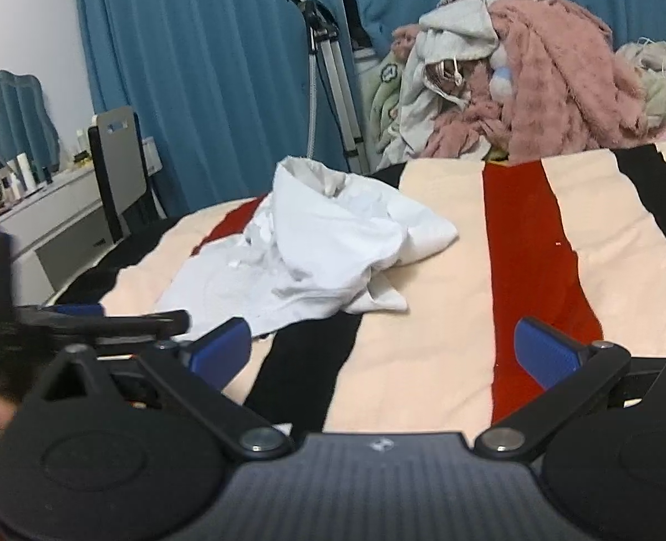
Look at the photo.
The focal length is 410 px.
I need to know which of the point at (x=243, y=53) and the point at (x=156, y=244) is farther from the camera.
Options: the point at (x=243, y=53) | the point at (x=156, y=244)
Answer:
the point at (x=243, y=53)
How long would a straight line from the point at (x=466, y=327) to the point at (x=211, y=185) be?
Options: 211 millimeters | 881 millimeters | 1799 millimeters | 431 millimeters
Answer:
1799 millimeters
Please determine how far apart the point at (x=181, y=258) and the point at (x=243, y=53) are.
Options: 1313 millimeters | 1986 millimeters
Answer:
1313 millimeters
